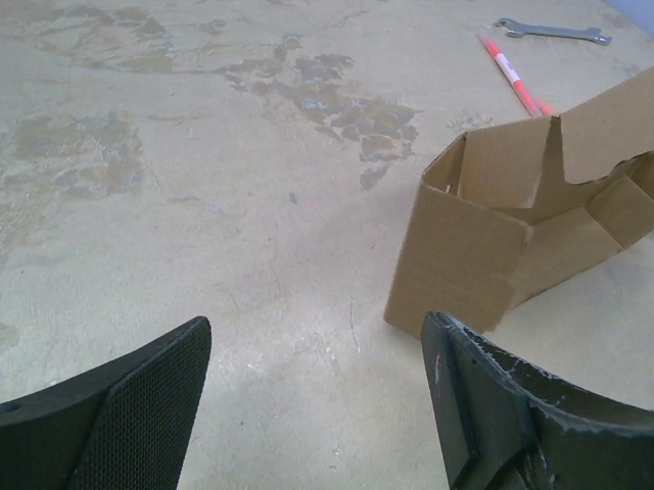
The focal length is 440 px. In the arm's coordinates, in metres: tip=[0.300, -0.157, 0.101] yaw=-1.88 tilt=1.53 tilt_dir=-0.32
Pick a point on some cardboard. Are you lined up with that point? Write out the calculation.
Cardboard: at (623, 150)
Where the gripper would land if lowered vertically: (295, 411)
Offset right in the picture ≈ 0.100 m
Offset up in the picture ≈ 0.051 m
Picture right, in the arm's axes = (cos(yaw), sin(yaw)) = (cos(-1.88), sin(-1.88)) = (-0.304, -0.953)
Picture up, in the arm's axes = (-sin(yaw), cos(yaw)) = (0.953, -0.304)
Move = offset right * picture right + offset up * picture up = 0.100 * (-0.304, -0.953) + 0.051 * (0.953, -0.304) = (0.018, -0.111) m
Goal = tip + move = (0.300, -0.157) + (0.018, -0.111) = (0.318, -0.268) m
Length of the move = sqrt(0.018^2 + (-0.111)^2) = 0.112 m
Lined up (within 0.02 m)? 0.112 >= 0.02, so no
